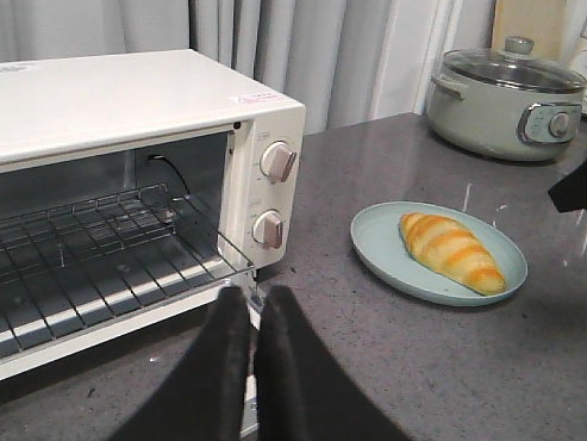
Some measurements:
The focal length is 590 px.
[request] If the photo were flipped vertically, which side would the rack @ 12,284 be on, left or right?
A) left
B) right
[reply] A
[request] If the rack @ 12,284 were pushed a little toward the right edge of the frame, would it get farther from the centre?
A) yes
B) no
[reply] B
